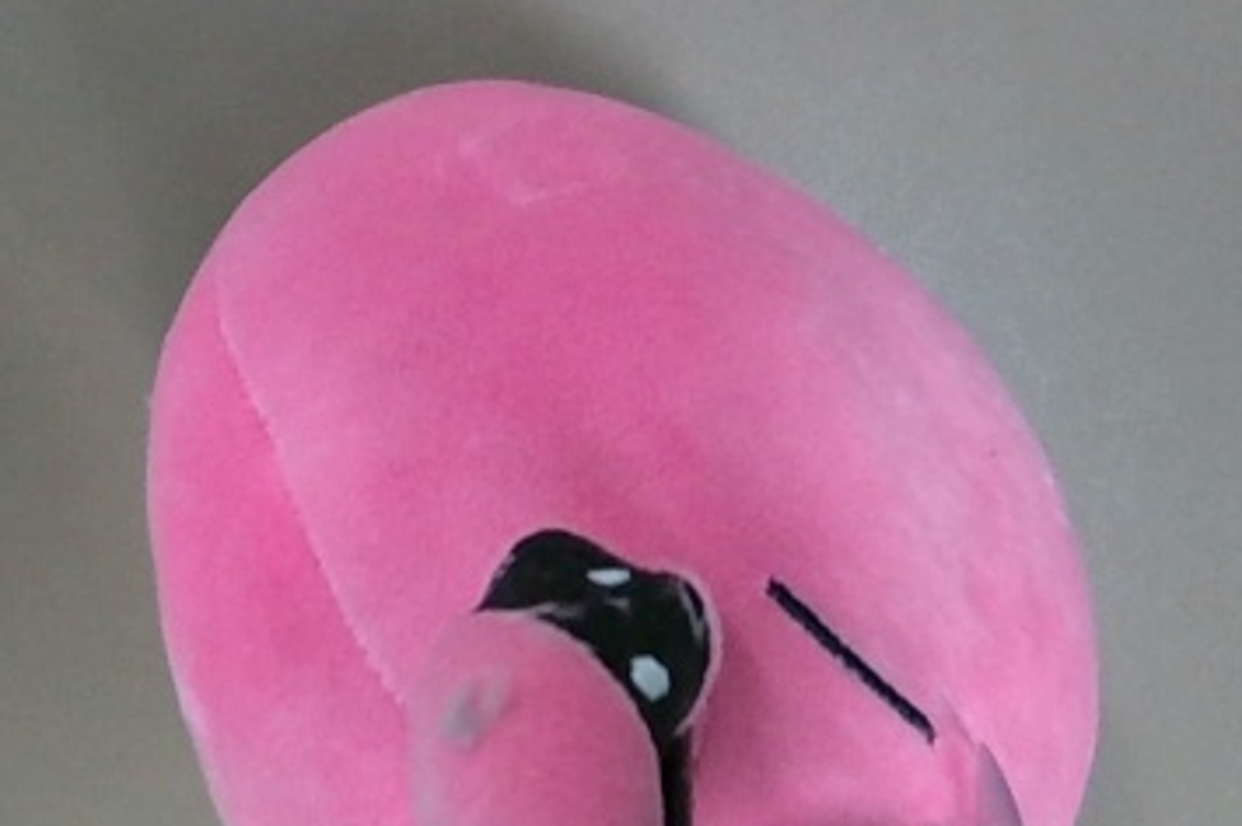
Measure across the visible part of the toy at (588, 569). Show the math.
True span: about 19.2 cm
Endpoints: (194, 735), (1007, 393)
Apparent span = sqrt((1007 - 194)^2 + (735 - 393)^2) = 882 px
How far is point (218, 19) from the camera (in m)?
0.35
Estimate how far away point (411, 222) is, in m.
0.28
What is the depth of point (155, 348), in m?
0.36
